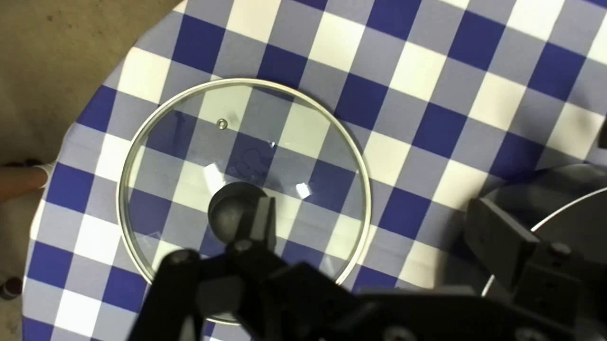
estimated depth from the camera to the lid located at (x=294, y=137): 33.2 cm
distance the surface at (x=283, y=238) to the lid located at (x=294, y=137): 10.3 cm
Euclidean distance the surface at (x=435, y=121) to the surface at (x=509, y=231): 21.8 cm
